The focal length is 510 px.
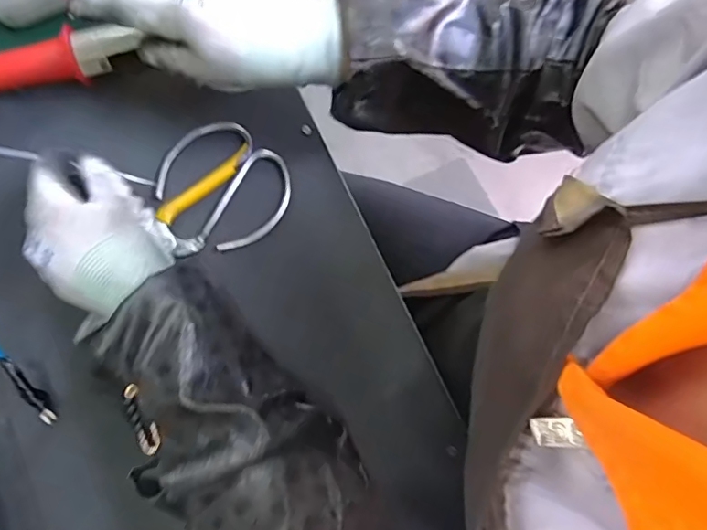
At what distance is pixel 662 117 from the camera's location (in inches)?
9.50

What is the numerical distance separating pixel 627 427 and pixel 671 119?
5.41 inches

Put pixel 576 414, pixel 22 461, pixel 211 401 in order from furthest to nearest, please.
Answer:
pixel 22 461 → pixel 211 401 → pixel 576 414

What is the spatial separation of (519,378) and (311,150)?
260 millimetres

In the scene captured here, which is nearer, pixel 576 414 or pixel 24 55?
pixel 576 414

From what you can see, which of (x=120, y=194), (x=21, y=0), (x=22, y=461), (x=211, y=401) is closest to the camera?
(x=211, y=401)

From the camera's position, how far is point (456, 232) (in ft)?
1.844

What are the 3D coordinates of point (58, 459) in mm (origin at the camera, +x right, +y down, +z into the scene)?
(-212, 140, 353)

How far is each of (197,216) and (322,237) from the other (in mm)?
100

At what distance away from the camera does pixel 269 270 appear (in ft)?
1.310

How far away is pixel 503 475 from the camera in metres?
0.233

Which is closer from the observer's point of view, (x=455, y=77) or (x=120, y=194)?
(x=120, y=194)

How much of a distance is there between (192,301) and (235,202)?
0.123 m

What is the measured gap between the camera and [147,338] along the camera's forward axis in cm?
28.7

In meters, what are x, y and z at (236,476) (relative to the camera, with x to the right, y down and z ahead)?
(-0.064, 0.116, 0.276)

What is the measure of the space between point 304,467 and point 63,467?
18.8cm

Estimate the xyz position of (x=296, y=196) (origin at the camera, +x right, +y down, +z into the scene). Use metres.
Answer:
(-0.047, -0.056, 0.415)

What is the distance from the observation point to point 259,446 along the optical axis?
27.7 centimetres

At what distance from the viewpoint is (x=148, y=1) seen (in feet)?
0.985

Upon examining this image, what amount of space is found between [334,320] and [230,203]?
0.124 meters

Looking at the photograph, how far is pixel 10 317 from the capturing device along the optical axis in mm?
391

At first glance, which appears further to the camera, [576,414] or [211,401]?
[211,401]

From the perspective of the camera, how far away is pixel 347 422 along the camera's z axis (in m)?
0.371
